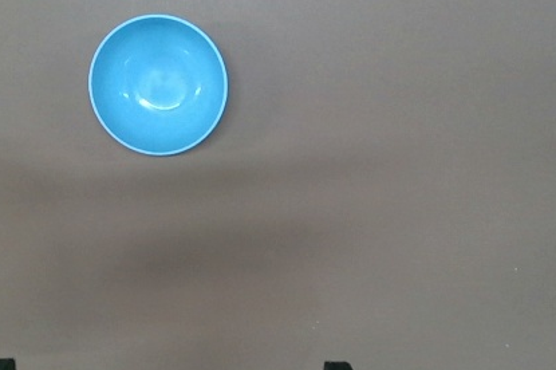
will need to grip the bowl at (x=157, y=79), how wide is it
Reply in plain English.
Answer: The estimated width of the bowl at (x=157, y=79) is 13.4 cm.
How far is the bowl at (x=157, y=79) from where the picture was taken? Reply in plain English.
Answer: The camera sees the bowl at (x=157, y=79) at a depth of 53.5 cm.
